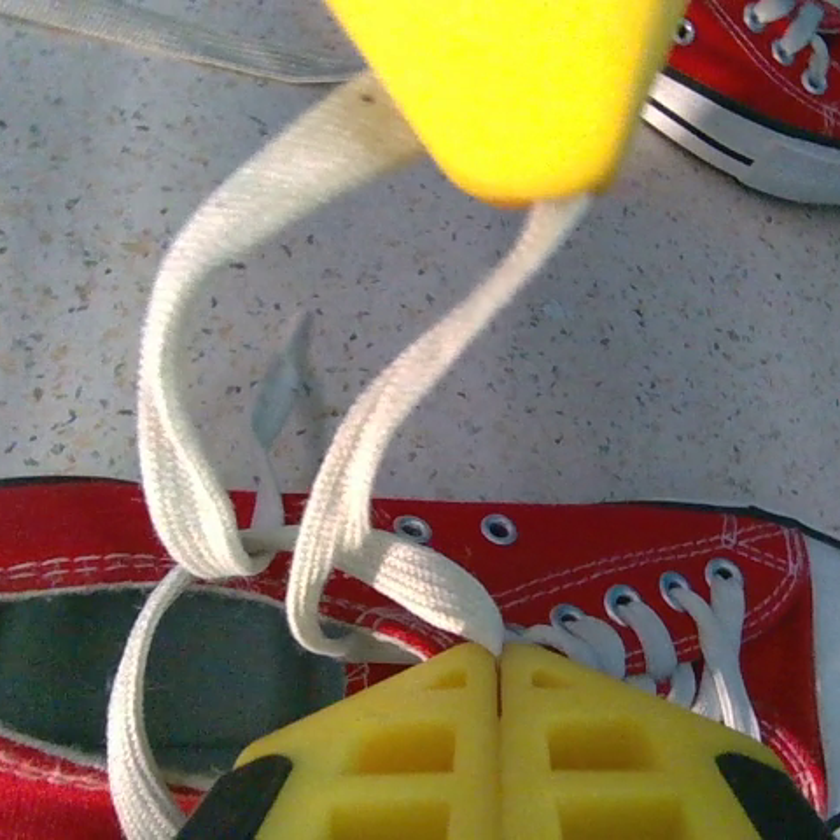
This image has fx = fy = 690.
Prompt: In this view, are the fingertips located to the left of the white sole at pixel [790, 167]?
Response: yep

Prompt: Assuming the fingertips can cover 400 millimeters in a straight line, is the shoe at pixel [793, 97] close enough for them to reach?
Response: yep

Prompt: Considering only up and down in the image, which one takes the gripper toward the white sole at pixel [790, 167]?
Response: up

